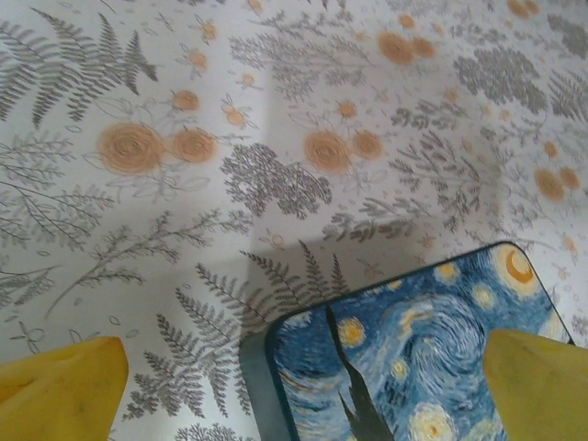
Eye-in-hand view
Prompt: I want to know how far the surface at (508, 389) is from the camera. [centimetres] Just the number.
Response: 8.4

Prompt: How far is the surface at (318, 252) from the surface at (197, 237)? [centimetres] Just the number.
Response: 8.5

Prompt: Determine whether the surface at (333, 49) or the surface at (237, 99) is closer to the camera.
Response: surface at (237, 99)

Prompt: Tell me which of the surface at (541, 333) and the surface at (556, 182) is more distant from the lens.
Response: surface at (556, 182)

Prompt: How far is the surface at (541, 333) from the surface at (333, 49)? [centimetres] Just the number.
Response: 29.2

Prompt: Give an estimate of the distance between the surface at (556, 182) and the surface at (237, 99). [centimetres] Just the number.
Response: 35.1

